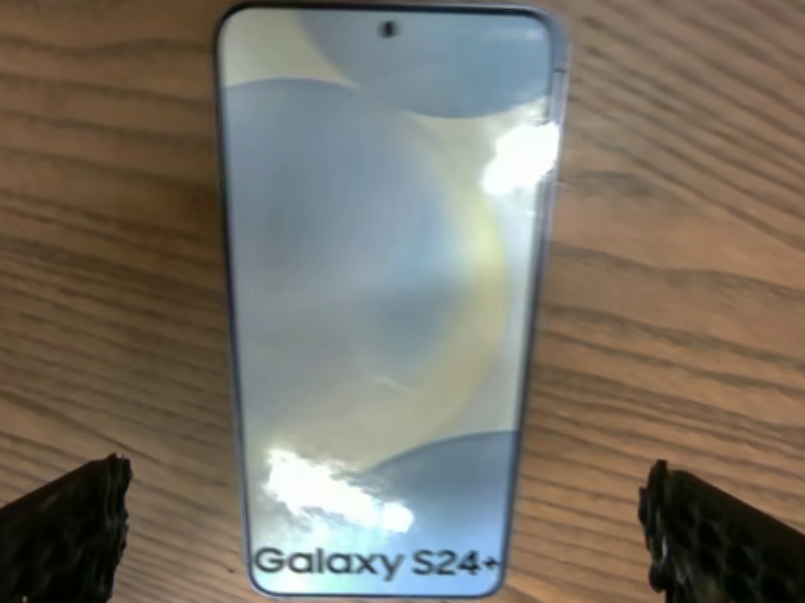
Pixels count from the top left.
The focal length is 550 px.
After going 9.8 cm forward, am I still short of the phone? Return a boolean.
false
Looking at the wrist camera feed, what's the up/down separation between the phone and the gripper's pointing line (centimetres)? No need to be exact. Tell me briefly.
A correction of 2 cm up.
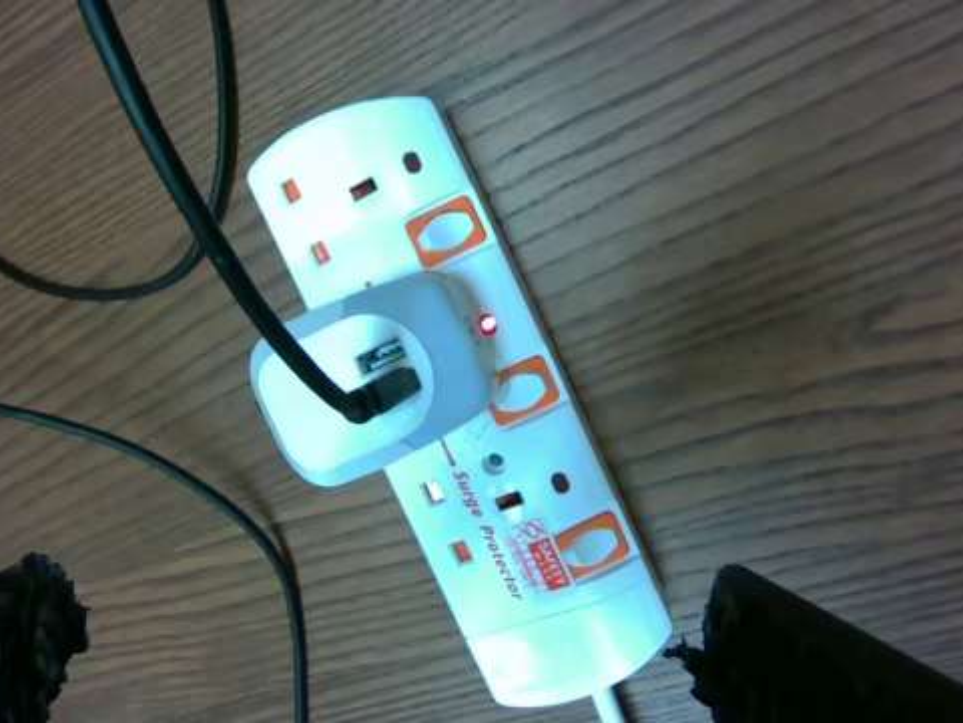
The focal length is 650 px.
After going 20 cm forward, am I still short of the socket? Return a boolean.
false
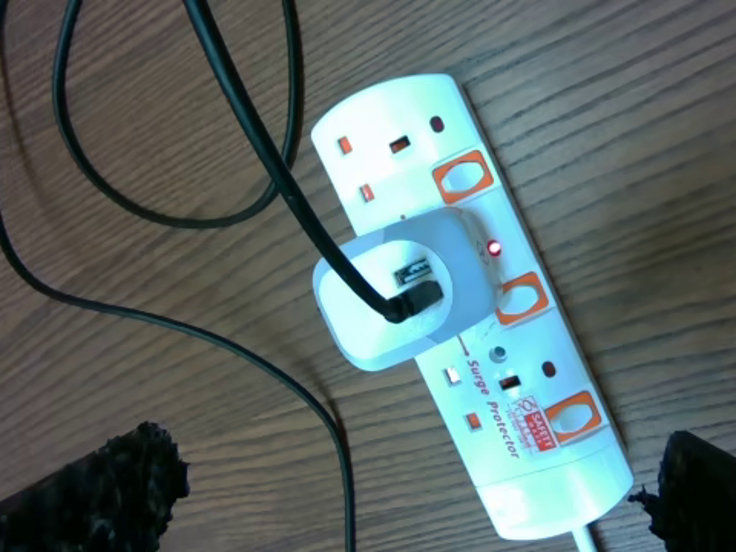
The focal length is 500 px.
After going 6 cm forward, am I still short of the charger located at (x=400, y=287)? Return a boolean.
true
